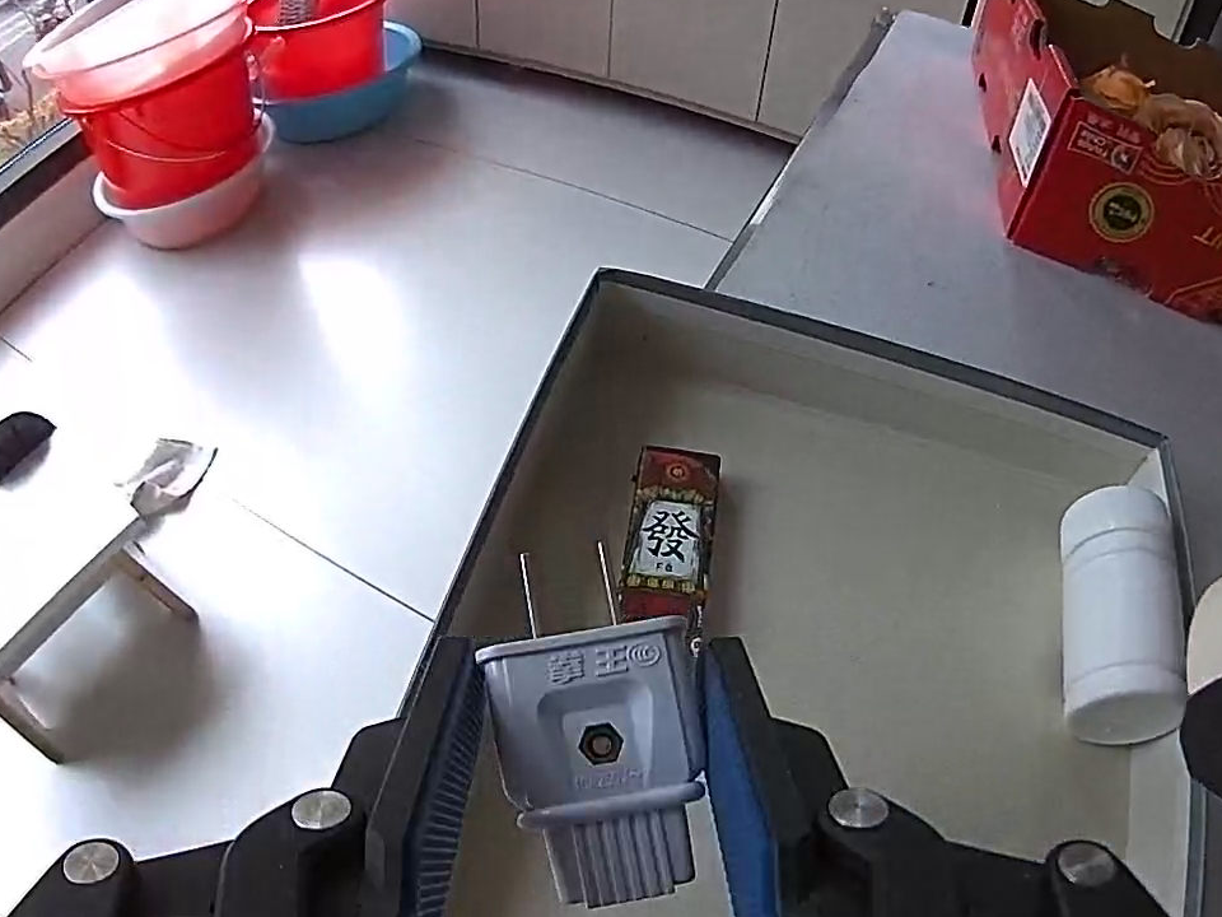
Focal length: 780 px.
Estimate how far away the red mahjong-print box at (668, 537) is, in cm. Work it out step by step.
Actual size ≈ 2.4 cm
Edge pixels: (627, 532), (713, 544)
Apparent size = sqrt((713 - 627)^2 + (544 - 532)^2) = 87 px
Distance = focal length * actual size / apparent size = 780 * 2.4 / 87 = 21.5 cm
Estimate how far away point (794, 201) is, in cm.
33.3
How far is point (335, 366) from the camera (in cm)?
98.7
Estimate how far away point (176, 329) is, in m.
1.023
